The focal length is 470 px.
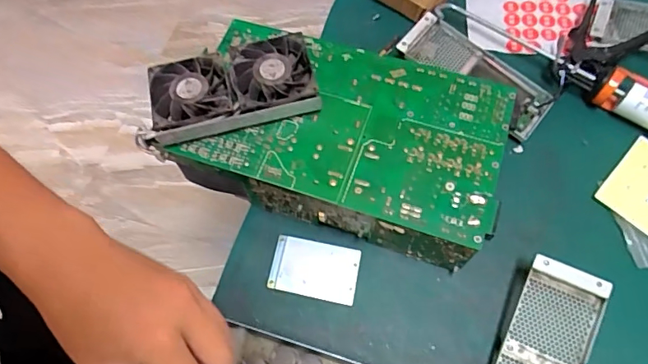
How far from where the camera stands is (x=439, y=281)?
0.601m

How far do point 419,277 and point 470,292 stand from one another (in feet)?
0.210

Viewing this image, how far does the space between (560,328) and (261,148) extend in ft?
1.295

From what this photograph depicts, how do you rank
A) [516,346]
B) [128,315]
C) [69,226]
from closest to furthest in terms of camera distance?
1. [128,315]
2. [69,226]
3. [516,346]

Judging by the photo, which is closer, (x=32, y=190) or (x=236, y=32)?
(x=32, y=190)

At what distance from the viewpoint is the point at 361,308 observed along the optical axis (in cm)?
59.1

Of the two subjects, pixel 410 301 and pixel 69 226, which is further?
pixel 410 301

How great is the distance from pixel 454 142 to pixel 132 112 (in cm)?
132.4

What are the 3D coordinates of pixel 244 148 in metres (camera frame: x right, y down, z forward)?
(-0.094, -0.040, 0.559)

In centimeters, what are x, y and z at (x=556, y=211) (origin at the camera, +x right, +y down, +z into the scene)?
(30.8, 3.9, 63.9)

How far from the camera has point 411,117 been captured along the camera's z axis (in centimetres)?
56.6

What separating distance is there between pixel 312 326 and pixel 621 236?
15.92 inches

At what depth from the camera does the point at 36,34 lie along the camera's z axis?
1.767 meters

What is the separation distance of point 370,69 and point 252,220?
0.254m

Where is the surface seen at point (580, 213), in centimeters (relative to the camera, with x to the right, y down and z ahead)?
(33.7, 4.1, 63.4)

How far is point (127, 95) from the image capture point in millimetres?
1619

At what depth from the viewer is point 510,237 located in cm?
62.2

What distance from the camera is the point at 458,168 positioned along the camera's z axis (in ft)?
1.757

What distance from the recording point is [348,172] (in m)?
0.541

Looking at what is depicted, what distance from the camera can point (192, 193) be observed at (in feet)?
4.796

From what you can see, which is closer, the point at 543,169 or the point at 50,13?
the point at 543,169

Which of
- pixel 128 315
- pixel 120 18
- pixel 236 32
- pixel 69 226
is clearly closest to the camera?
pixel 128 315

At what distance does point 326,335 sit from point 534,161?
371mm
